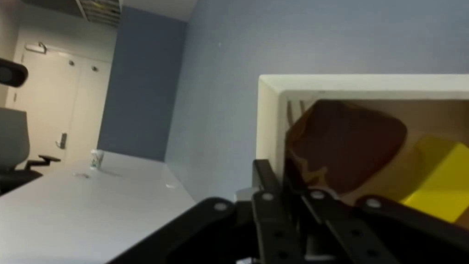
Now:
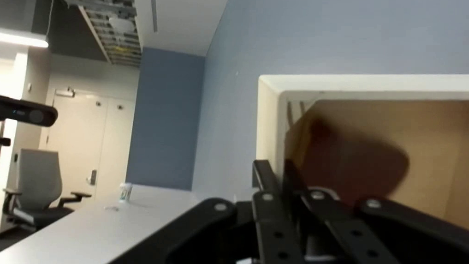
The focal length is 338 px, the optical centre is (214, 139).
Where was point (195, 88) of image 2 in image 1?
[175, 56]
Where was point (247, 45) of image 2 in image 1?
[234, 16]
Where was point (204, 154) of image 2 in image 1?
[180, 125]
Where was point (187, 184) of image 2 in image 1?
[160, 154]
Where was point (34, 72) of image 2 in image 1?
[2, 22]
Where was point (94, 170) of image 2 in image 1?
[64, 133]
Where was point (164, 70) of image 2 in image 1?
[143, 34]
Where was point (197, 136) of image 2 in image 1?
[174, 106]
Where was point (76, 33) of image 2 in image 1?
out of view
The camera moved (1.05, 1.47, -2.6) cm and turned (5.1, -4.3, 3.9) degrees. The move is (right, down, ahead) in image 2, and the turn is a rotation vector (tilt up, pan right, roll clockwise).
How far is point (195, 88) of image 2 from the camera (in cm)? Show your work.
Match in image 1: (175, 56)
Lens distortion: small
Without the rotation = (175, 56) rotated by (-5.1, 4.3, -3.9) degrees = (197, 90)
Disparity in x = 197 - 195 = 2 px, too small to triangulate
Depth by eye ≈ 250.0 cm
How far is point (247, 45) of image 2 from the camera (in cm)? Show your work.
Match in image 1: (234, 16)
Lens distortion: small
Without the rotation = (234, 16) rotated by (-5.1, 4.3, -3.9) degrees = (251, 47)
Disparity in x = 251 - 247 = 4 px, too small to triangulate
Depth by eye ≈ 122.8 cm
